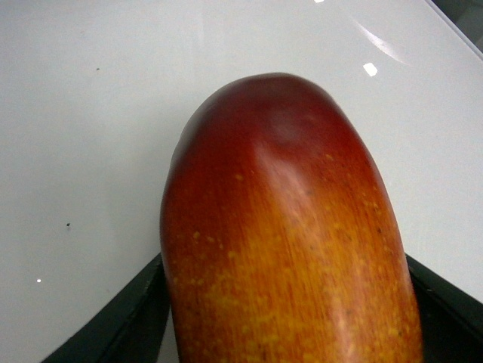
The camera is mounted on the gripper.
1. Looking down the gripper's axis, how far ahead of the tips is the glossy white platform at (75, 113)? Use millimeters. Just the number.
50
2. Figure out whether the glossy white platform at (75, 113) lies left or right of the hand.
left
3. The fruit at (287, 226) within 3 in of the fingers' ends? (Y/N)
Y
